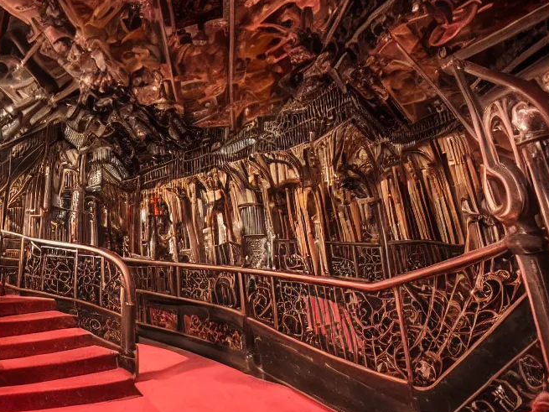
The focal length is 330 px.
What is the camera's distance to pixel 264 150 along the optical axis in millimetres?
7568

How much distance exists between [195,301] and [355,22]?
499 cm

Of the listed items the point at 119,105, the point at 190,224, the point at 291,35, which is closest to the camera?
the point at 291,35

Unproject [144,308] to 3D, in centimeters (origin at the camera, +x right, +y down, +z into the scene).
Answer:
(-229, 180, 563)

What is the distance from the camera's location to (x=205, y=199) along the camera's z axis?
8.09 metres

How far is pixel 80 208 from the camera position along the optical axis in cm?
769

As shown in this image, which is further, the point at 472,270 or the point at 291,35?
the point at 291,35

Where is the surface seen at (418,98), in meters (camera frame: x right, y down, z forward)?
(2.48, -1.85, 5.76)

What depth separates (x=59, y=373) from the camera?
10.3 feet

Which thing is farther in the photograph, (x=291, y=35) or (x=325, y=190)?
(x=325, y=190)

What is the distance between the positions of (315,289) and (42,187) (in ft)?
23.9

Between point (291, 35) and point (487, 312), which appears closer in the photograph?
point (487, 312)

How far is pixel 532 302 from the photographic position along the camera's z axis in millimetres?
2125

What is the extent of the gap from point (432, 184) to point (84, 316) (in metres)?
5.99

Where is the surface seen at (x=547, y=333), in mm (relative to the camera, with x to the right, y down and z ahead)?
(1640, 767, 2039)

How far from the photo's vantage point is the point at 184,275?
599cm

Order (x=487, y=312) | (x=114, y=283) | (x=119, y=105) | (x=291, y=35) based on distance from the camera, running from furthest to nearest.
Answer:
(x=119, y=105)
(x=291, y=35)
(x=114, y=283)
(x=487, y=312)

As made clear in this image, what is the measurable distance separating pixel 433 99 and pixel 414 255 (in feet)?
8.91

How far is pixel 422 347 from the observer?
8.80 ft

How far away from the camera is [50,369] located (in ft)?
10.1

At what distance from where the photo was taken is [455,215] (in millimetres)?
5574

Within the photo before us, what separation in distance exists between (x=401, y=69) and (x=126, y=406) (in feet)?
19.3

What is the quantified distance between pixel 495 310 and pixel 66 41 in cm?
633
